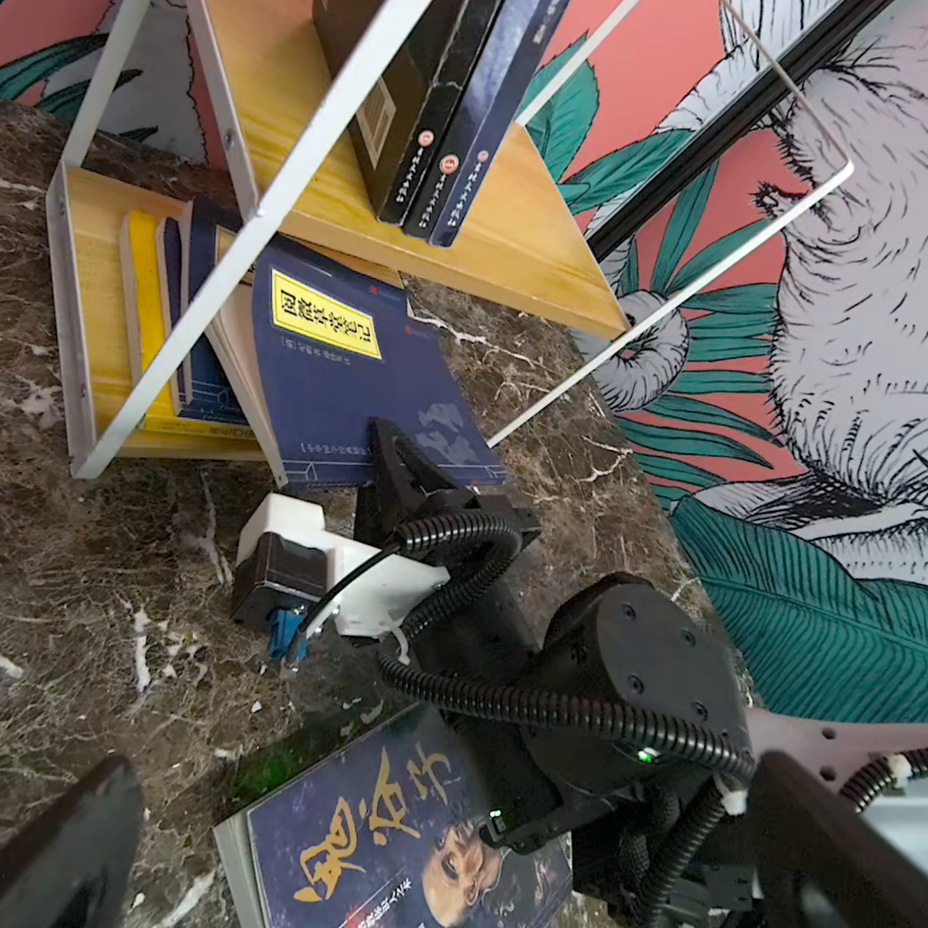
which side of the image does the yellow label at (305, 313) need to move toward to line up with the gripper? right
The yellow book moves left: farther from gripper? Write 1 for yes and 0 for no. 1
